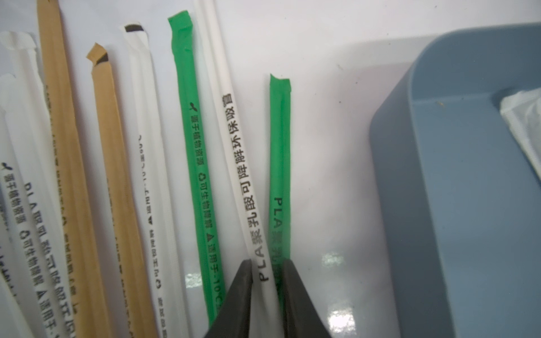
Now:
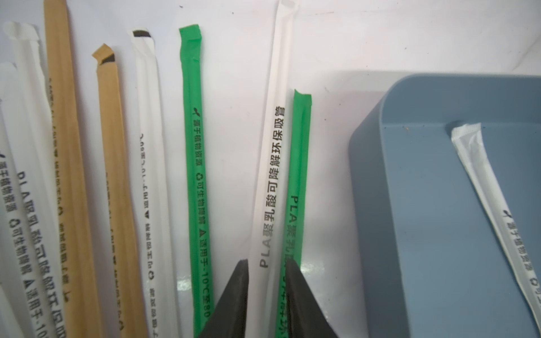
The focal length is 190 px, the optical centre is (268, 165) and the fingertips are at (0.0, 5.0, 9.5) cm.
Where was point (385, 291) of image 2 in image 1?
[424, 303]
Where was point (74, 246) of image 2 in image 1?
[80, 257]
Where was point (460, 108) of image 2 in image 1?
[513, 71]
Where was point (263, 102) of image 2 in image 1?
[264, 88]
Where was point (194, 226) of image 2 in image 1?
[201, 230]
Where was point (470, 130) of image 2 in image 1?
[526, 98]
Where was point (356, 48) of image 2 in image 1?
[373, 14]
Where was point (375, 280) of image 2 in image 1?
[409, 287]
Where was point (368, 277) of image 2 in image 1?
[400, 282]
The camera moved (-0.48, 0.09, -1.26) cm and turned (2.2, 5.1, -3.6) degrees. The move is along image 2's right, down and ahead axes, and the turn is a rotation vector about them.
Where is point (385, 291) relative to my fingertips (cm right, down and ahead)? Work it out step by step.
Match in image 1: (424, 303)
Lens distortion: small
With the camera's turn undone = (424, 303) rotated by (-2.2, -5.1, 3.6) degrees = (393, 314)
Parallax in y = 314 - 291 = 23 px
Pixels from centre = 314 - 165 = 149 px
Depth = (focal length * move down - pixels from centre * move ahead) / parallax = (190 * 0.09 - 149 * (-1.26)) / 23 = (17.1 - (-187.74)) / 23 = 204.84 / 23 = 8.9 cm
Right of the camera: about 5.5 cm
Down from the camera: about 5.6 cm
From the fingertips = (right, down, depth) - fingertips = (5.5, 5.6, 8.9) - (0.0, 5.0, 9.5) = (5.5, 0.6, -0.6) cm
Between the fingers? no
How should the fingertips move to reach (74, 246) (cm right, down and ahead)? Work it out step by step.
Match in image 1: (80, 257)
Lens distortion: small
With the camera's turn undone = (80, 257) rotated by (-2.2, -5.1, 3.6) degrees = (32, 262)
Parallax in x = 32 - 74 = -42 px
Pixels from centre = 32 - 268 = -236 px
Depth = (focal length * move right - pixels from centre * move ahead) / parallax = (190 * (-0.48) - (-236) * (-1.26)) / (-42) = (-91.2 - 297.36) / (-42) = -388.56 / (-42) = 9.3 cm
Right of the camera: about -9.6 cm
Down from the camera: about 3.7 cm
From the fingertips = (right, down, depth) - fingertips = (-9.6, 3.7, 9.3) - (0.0, 5.0, 9.5) = (-9.6, -1.3, -0.2) cm
Between the fingers? no
